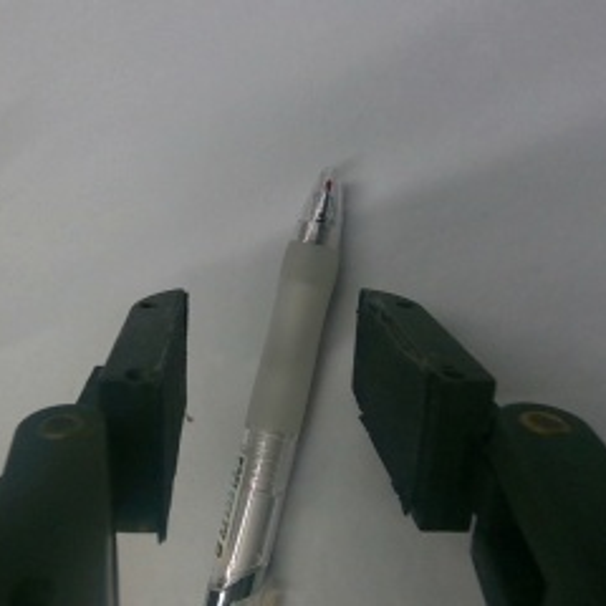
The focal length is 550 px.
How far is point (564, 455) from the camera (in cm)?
6.2
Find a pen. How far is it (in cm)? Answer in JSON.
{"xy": [304, 284], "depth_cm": 11.4}
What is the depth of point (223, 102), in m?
0.136
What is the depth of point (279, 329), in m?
0.116
